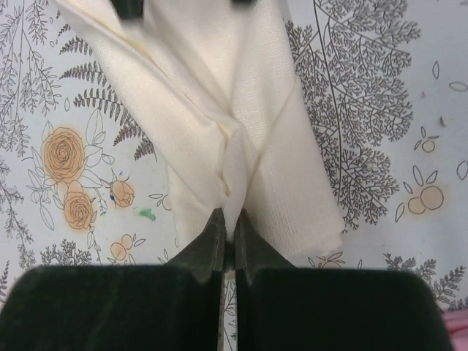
L/R of the cream napkin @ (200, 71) w.r.t. gripper: Left
fingertip plane to the cream napkin: 0.067 m
